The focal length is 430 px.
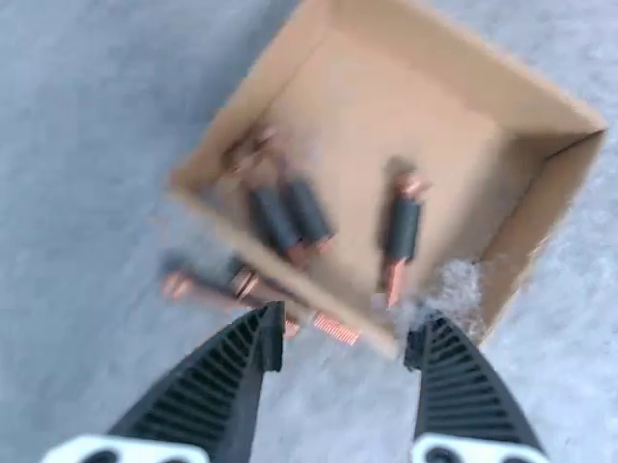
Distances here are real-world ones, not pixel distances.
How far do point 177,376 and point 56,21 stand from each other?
0.242m

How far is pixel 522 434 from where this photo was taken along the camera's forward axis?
7.9cm

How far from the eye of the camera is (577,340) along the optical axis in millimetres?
244

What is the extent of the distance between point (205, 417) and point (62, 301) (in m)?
0.183

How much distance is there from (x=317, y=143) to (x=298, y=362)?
0.393 ft

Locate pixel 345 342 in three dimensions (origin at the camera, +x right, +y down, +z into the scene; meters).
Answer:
(0.013, 0.060, 0.236)

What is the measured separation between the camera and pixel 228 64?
0.246 metres

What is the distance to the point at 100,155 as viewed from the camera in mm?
236

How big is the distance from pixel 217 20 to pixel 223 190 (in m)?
0.099

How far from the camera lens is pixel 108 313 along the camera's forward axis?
229 mm

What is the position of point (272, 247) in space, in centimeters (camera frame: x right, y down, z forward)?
(-2.6, 0.9, 23.4)

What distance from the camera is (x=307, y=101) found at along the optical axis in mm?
243

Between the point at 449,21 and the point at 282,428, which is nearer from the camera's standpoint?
the point at 449,21

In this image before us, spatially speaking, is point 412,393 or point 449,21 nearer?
point 449,21

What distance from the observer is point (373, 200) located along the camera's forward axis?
0.789 feet

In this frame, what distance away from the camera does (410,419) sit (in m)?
0.235

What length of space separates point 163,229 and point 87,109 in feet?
0.256

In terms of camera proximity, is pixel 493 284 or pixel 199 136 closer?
pixel 493 284

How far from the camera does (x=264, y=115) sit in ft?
0.783

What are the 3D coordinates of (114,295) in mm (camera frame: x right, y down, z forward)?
(-109, 34, 230)

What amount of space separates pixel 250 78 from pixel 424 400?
6.19 inches
